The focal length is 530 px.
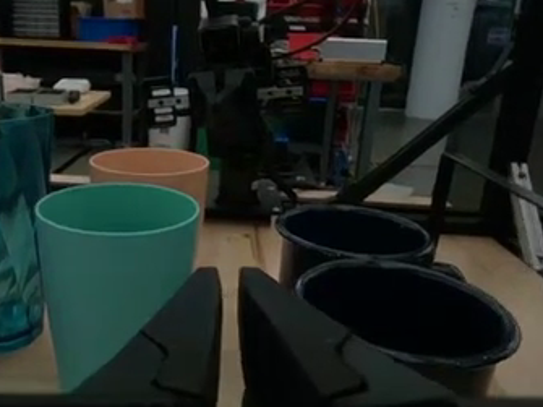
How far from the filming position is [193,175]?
31.7 centimetres

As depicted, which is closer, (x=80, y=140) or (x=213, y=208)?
(x=213, y=208)

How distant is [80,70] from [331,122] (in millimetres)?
1726

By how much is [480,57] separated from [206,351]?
17.825 feet

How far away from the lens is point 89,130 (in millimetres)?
3569

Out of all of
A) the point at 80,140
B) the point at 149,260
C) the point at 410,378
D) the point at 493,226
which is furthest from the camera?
the point at 80,140

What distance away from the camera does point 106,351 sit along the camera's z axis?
227 millimetres

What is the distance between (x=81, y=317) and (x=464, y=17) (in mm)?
5321

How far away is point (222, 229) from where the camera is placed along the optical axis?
71.6 cm

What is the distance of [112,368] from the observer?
6.2 cm

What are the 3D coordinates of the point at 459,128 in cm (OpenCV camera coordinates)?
(26.6, -10.8, 80.8)

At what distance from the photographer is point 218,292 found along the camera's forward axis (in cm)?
9.1

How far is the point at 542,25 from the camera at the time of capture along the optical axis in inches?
27.81

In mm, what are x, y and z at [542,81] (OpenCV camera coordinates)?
(340, -155, 727)

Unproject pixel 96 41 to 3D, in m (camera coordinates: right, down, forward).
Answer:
(-1.169, -1.083, 3.365)

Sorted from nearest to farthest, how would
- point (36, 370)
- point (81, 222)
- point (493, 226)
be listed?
point (81, 222), point (36, 370), point (493, 226)

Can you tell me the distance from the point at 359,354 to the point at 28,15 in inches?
150.11

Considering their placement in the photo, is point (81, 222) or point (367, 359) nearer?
point (367, 359)

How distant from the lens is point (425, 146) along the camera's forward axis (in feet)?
2.472

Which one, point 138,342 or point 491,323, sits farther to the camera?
point 491,323

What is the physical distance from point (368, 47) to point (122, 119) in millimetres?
1831

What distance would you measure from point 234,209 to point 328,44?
5.876 feet

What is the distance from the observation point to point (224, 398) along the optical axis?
0.326 m
